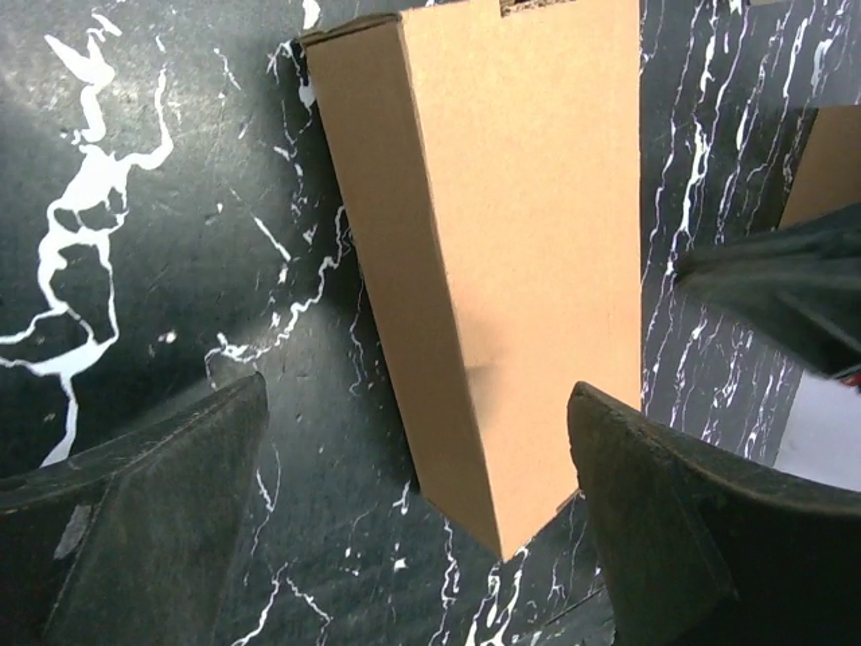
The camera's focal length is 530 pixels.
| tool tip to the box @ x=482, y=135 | 7.1 centimeters |
